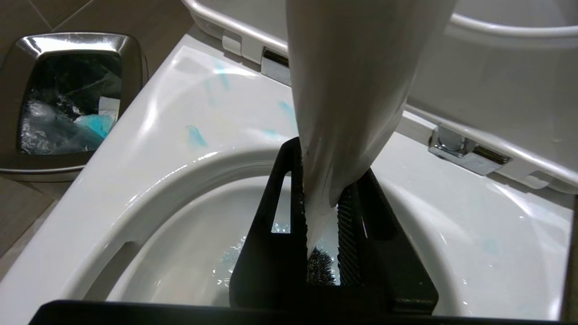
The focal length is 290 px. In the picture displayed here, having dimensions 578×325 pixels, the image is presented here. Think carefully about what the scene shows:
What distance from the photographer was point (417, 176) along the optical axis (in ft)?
0.84

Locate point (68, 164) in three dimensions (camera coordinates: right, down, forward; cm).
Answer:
(-26.8, 0.2, 34.6)

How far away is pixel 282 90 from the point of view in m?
0.27

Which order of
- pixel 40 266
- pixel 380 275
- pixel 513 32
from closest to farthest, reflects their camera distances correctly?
1. pixel 380 275
2. pixel 513 32
3. pixel 40 266

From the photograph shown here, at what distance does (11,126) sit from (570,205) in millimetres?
617

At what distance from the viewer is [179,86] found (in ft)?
0.86

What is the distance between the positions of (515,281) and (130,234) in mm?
311

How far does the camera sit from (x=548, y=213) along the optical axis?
254mm

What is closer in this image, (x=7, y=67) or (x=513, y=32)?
(x=513, y=32)

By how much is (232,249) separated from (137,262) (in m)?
0.11

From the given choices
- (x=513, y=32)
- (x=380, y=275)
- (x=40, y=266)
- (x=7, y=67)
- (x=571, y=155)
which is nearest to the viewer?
(x=380, y=275)

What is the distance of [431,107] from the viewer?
23.2 centimetres

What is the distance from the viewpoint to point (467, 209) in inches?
9.78

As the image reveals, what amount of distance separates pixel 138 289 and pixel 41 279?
0.291 feet

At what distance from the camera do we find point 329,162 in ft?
0.29

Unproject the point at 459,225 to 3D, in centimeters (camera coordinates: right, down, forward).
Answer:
(14.3, 5.4, 24.2)

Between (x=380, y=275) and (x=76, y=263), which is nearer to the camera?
(x=380, y=275)

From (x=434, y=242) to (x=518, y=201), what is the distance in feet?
0.30

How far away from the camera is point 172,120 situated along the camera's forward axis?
0.25 m

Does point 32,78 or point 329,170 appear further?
point 32,78

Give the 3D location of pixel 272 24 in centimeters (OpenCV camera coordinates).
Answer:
(-1.4, -11.1, 23.2)

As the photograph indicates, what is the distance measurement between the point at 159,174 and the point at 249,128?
0.08m

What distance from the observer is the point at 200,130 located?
24.7 cm
